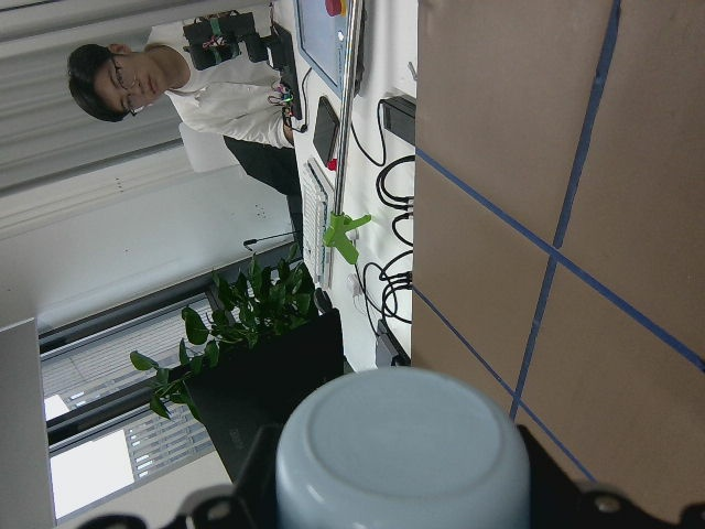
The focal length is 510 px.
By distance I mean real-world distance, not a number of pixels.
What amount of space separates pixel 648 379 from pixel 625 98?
0.238 m

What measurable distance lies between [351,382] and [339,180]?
80.4 cm

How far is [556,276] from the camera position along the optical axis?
0.493 meters

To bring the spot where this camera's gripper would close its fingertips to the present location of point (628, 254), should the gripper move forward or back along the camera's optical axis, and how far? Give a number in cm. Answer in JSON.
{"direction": "forward", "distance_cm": 24.8}

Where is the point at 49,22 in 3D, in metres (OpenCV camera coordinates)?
(-0.224, -0.172, 0.365)

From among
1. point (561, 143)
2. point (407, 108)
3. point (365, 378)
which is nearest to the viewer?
point (365, 378)

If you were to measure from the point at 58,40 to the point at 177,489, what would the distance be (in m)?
2.458

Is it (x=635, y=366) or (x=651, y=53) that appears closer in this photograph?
(x=651, y=53)

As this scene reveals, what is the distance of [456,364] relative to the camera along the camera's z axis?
76.4cm

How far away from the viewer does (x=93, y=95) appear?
1286mm

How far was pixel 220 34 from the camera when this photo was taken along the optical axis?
1.066m

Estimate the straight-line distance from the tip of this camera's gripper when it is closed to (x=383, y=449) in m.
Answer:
0.051

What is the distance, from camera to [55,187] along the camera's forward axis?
312.0 cm

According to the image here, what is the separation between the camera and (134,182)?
329.3 cm

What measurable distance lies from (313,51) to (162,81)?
0.652 meters

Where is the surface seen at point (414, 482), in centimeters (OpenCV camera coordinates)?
(1.1, 4.5, 10.4)

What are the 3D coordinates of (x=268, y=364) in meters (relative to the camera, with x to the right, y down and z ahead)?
(-0.173, 0.196, 0.971)

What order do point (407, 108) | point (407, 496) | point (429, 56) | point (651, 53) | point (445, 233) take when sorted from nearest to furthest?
point (407, 496) < point (651, 53) < point (429, 56) < point (445, 233) < point (407, 108)

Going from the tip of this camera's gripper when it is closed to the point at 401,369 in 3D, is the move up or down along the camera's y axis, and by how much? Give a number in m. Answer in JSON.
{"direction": "up", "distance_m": 0.031}

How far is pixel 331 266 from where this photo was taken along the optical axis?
1.388 m

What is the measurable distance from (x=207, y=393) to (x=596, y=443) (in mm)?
664

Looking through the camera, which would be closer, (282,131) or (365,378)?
(365,378)

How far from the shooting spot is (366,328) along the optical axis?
1.319 m

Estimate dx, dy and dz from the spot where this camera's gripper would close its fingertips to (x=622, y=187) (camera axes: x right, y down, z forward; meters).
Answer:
(0.191, -0.116, 0.230)

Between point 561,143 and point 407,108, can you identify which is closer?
point 561,143

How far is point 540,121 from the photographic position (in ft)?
1.444

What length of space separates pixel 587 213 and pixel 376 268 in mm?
692
